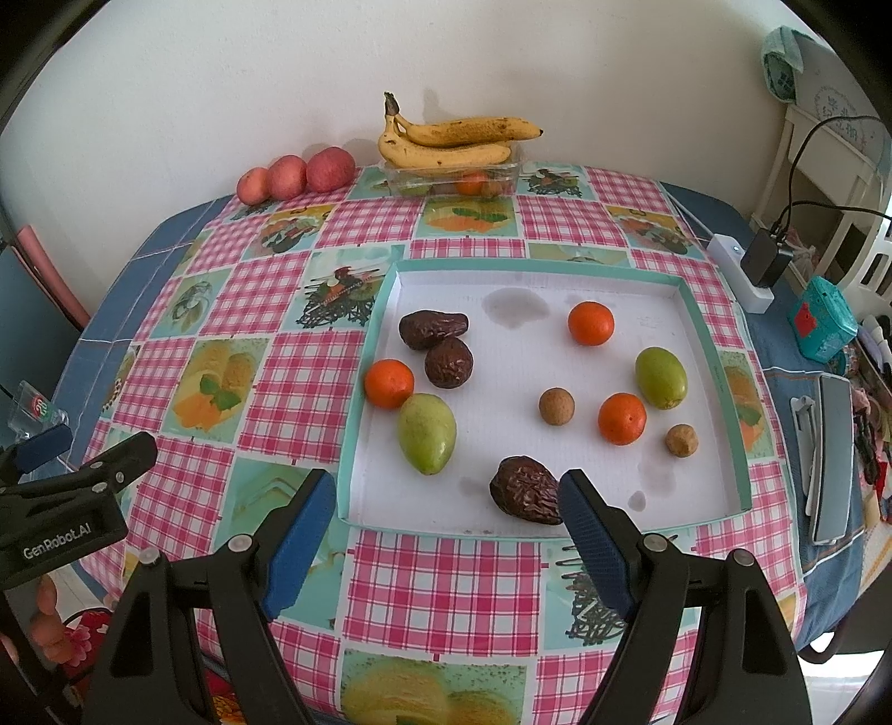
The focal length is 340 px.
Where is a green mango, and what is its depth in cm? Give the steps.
Position in the image: (425, 426)
Opposite edges: (426, 394), (426, 474)
Size in pixels = 474 - 394 = 80 px
Real size ≈ 5.1 cm
Distance = focal length × real size / size in pixels = 340 × 5.1 / 80 = 21.7 cm
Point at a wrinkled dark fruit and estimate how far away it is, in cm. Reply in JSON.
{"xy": [522, 489], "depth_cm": 18.6}
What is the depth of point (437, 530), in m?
0.207
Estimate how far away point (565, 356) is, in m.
0.264
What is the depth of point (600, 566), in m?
0.074
